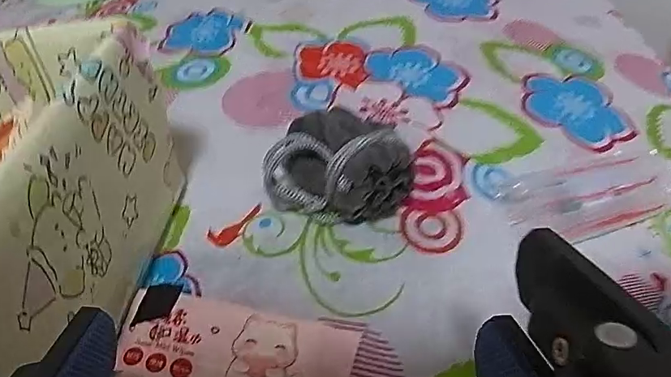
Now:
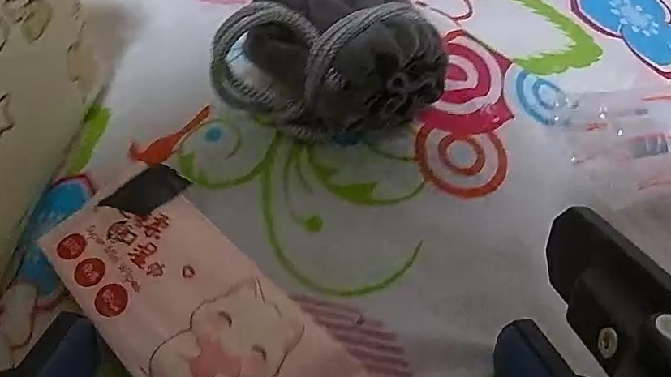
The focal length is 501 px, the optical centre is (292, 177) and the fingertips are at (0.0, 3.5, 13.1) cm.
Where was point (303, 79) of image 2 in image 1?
[323, 183]
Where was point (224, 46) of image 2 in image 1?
[272, 165]
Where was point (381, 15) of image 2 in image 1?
[370, 140]
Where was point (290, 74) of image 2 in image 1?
[315, 181]
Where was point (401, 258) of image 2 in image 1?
[392, 293]
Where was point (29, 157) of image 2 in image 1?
[144, 237]
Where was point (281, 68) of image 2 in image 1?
[309, 177]
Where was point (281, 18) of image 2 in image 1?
[308, 145]
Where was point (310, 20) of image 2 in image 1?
[326, 145]
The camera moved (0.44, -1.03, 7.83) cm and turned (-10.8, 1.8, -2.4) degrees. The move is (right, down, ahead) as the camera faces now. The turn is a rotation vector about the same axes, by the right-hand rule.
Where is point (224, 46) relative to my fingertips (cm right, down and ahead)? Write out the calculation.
Same point in image 1: (272, 165)
Lens distortion: small
Without the rotation = (272, 165) rotated by (10.8, -1.8, 2.4) degrees = (258, 68)
Shift in x = 258 - 224 = 34 px
Pixels from centre = 258 - 292 = -34 px
Depth = (focal length · move right - pixels from centre · move ahead) / shift = (501 · 0.44 - (-34) · 7.83) / 34 = (220.44 - (-266.22)) / 34 = 486.66 / 34 = 14.3 cm
Right of the camera ≈ -2.0 cm
Down from the camera ≈ -3.9 cm
From the fingertips = (right, down, depth) - fingertips = (-2.0, -3.9, 14.3) - (0.0, 3.5, 13.1) = (-2.0, -7.4, 1.2) cm
Between the fingers? no
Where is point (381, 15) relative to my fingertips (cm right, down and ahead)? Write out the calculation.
Same point in image 1: (370, 140)
Lens distortion: too large to triangulate
Estimated depth ≈ 12.9 cm
Right of the camera ≈ 2.4 cm
Down from the camera ≈ -4.4 cm
From the fingertips = (right, down, depth) - fingertips = (2.4, -4.4, 12.9) - (0.0, 3.5, 13.1) = (2.4, -7.9, -0.2) cm
Between the fingers? no
